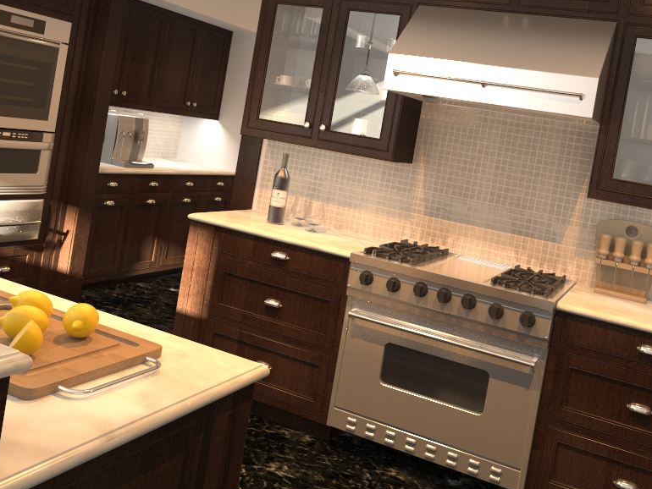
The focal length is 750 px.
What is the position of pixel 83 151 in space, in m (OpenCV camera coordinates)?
(-1.60, -0.62, 4.92)

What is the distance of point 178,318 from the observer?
3923 millimetres

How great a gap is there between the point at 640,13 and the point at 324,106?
5.14 ft

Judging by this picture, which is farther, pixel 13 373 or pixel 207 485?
pixel 207 485

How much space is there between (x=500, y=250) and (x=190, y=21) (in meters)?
3.59

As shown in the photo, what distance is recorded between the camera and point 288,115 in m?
3.92

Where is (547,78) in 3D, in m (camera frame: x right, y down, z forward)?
(0.93, -0.69, 3.05)

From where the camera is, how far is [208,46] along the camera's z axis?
21.0ft

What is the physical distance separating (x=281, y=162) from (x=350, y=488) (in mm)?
1836

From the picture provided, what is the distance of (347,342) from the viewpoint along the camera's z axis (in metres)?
3.51

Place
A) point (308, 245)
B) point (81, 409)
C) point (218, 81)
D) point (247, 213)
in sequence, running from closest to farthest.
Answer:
point (81, 409) → point (308, 245) → point (247, 213) → point (218, 81)

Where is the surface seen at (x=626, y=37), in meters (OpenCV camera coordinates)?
(1.32, -0.90, 3.17)

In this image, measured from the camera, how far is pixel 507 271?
3.47 m

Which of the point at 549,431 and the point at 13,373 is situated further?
the point at 549,431

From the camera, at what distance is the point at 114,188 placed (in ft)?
17.6

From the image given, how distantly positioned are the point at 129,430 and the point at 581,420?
227 cm

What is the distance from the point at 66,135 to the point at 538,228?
3025mm

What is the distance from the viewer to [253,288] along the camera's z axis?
374cm

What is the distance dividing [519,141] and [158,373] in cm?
260

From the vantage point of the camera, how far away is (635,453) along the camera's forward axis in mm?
3031

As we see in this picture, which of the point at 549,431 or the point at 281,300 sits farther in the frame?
the point at 281,300

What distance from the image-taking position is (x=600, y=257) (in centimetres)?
347

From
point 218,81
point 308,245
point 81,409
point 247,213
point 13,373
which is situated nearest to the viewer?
point 13,373
